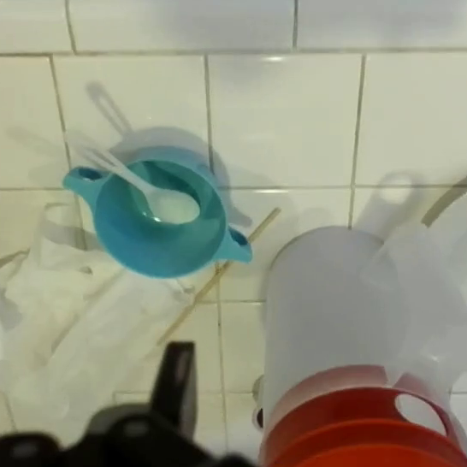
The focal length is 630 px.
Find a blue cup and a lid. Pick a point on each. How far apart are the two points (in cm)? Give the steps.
Blue cup: at (157, 248), depth ~ 49.9 cm
Lid: at (347, 453), depth ~ 32.7 cm
Gap in the image plane ~ 17.2 cm
Depth gap = 49.9 - 32.7 = 17.2 cm
Straight-line distance = sqrt(gap in the image plane**2 + depth gap**2) = sqrt(17.2**2 + 17.2**2) = 24.3 cm
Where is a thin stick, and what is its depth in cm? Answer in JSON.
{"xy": [180, 319], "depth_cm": 58.2}
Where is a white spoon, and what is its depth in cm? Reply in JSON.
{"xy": [173, 205], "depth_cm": 49.7}
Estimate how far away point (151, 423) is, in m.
0.116
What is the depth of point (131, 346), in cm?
58.6
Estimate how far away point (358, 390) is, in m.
0.352
